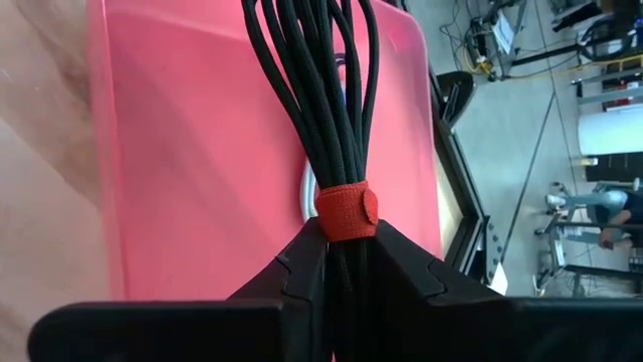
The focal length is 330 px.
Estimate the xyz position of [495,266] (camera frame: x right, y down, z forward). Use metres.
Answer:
(0.228, 0.114, 0.421)

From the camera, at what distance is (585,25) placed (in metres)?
2.62

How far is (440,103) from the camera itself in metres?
0.33

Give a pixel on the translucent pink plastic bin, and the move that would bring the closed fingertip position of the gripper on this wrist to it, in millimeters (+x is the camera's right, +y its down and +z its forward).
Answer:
[192, 151], offset (-79, -33, 65)

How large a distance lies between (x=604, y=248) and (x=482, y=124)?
2149 mm

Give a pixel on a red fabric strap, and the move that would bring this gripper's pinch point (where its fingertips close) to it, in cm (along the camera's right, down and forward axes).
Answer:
[344,212], offset (-0.4, -1.0, -2.2)

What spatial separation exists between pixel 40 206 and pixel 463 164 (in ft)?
1.20

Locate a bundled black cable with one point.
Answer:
(319,92)

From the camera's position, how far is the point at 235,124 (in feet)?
0.63

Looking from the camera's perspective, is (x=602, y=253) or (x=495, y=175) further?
(x=602, y=253)

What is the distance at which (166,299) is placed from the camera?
0.16 metres

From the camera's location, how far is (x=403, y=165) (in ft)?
0.97

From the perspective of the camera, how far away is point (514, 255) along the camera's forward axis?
9.437 ft

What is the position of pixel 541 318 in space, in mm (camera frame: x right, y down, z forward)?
(24, 15, 35)

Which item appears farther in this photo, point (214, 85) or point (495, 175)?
point (495, 175)

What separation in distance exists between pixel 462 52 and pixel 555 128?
7.822 feet

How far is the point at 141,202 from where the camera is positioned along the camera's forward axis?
0.16 meters

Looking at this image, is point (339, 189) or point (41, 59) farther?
point (41, 59)

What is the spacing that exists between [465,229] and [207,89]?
336 mm

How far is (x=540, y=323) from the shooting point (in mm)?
35
